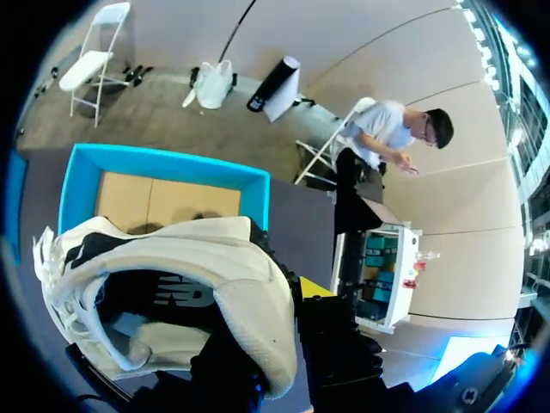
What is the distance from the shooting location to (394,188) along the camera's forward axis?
1968 mm

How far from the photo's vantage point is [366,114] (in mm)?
918

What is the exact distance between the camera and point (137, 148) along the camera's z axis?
186 millimetres

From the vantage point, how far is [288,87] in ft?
3.54

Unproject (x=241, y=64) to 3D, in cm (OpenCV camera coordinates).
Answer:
(-35.1, -114.2, 102.5)

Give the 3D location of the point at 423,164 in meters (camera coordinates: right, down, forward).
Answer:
(1.590, -0.547, 1.627)

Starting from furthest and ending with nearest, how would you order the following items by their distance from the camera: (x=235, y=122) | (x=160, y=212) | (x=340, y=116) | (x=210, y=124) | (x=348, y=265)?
1. (x=340, y=116)
2. (x=348, y=265)
3. (x=235, y=122)
4. (x=210, y=124)
5. (x=160, y=212)

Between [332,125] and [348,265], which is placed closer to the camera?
[348,265]

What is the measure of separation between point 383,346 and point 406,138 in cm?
186.9

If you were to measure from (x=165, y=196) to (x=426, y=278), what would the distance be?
1.93 meters

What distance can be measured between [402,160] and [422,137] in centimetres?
21.1

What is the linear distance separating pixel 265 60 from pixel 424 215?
6.891 ft

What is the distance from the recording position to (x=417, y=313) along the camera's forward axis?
1173mm

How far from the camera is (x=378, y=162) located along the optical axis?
113.4 cm

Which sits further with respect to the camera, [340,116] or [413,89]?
[340,116]

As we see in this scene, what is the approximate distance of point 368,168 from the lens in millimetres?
1068

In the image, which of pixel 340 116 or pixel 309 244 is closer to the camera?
pixel 309 244

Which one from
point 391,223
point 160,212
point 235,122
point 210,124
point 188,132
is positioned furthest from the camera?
point 235,122

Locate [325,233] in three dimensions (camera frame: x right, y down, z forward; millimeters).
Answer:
(120, 69, 562)

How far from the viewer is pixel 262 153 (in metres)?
1.34

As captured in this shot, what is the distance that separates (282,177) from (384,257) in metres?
1.03

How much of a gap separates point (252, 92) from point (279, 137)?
0.50 m

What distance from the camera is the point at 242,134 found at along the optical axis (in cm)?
126.6
